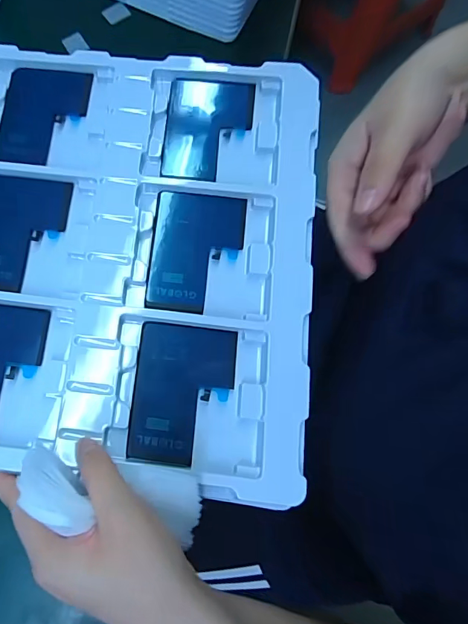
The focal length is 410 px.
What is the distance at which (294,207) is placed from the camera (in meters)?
0.318

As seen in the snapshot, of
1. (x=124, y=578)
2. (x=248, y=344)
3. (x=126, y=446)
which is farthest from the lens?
(x=248, y=344)

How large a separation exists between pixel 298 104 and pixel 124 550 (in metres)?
0.332

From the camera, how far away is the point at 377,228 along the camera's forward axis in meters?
0.312

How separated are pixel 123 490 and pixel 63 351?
0.100 m

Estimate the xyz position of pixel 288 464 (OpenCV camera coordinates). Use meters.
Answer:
(0.028, 0.097, 0.273)

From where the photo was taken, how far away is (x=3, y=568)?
0.276 meters

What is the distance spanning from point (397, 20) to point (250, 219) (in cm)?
119.0

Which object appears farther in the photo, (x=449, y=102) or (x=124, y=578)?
(x=449, y=102)

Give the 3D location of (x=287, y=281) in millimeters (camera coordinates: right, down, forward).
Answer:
(30, -20, 304)

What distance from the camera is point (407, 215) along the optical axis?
30.9 centimetres

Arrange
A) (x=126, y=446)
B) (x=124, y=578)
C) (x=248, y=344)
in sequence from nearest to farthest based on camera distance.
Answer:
1. (x=124, y=578)
2. (x=126, y=446)
3. (x=248, y=344)

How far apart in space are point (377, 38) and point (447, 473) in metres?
1.323

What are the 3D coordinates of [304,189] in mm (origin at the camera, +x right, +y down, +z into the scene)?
(43, -87, 323)

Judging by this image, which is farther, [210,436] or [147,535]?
[210,436]

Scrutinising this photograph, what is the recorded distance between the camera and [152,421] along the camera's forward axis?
262mm

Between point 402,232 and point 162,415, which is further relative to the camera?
point 402,232

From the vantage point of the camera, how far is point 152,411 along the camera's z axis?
26.3 cm

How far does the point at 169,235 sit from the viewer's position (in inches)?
11.83

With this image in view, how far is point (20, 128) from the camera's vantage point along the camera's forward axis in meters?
0.297

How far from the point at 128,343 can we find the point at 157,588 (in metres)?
0.142

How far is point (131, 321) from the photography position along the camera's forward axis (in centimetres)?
27.6

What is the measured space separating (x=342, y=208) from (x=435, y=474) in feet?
0.584
